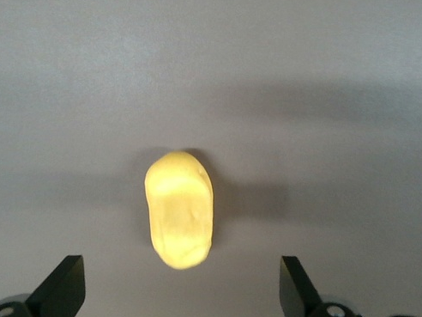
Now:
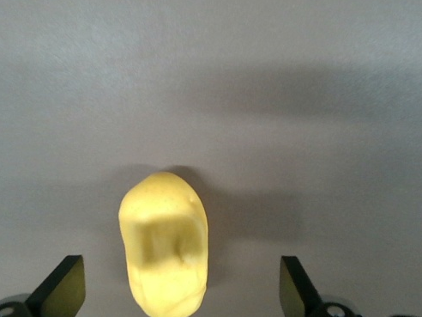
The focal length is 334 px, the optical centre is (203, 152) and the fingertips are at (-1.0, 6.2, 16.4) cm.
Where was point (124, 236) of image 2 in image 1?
[149, 198]
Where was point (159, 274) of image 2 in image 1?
[176, 226]
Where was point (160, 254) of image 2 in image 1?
[177, 212]
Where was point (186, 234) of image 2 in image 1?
[197, 197]
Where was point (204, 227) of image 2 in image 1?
[210, 194]
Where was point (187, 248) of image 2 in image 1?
[197, 209]
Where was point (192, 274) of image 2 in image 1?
[201, 228]
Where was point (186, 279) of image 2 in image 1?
[196, 232]
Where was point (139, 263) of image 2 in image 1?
[160, 218]
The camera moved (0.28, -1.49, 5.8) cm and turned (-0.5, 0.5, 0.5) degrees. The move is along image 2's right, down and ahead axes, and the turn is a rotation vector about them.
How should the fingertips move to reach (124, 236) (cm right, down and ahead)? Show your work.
In image 1: (149, 198)
Lens distortion: small
Without the rotation = (149, 198) rotated by (0.5, -0.5, -0.5) degrees = (146, 196)
Shift in y = 196 - 236 = -40 px
Pixels from centre = 196 - 152 = 44 px
Depth = (focal length * move down - pixels from centre * move ahead) / shift = (334 * (-1.49) - 44 * 5.8) / (-40) = (-497.66 - 255.2) / (-40) = -752.86 / (-40) = 18.8 cm
Right of the camera = (x - centre x) * depth / focal length = (124 - 203) * 18.8 / 334 = -4.4 cm
Down from the camera = (y - centre y) * depth / focal length = (236 - 152) * 18.8 / 334 = 4.7 cm
From the fingertips = (right, down, depth) - fingertips = (-4.4, 4.7, 18.8) - (-1.0, 6.2, 16.4) = (-3.4, -1.5, 2.4) cm
Between the fingers? no
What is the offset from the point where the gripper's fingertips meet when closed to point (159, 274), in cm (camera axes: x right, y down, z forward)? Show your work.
In image 1: (176, 226)
Lens distortion: small
Without the rotation = (176, 226) rotated by (0.5, -0.5, -0.5) degrees = (174, 223)
Shift in y = 223 - 274 = -51 px
Pixels from centre = 223 - 152 = 71 px
Depth = (focal length * move down - pixels from centre * move ahead) / shift = (334 * (-1.49) - 71 * 5.8) / (-51) = (-497.66 - 411.8) / (-51) = -909.46 / (-51) = 17.8 cm
Right of the camera = (x - centre x) * depth / focal length = (159 - 203) * 17.8 / 334 = -2.3 cm
Down from the camera = (y - centre y) * depth / focal length = (274 - 152) * 17.8 / 334 = 6.5 cm
From the fingertips = (right, down, depth) - fingertips = (-2.3, 6.5, 17.8) - (-1.0, 6.2, 16.4) = (-1.3, 0.3, 1.4) cm
Between the fingers? maybe
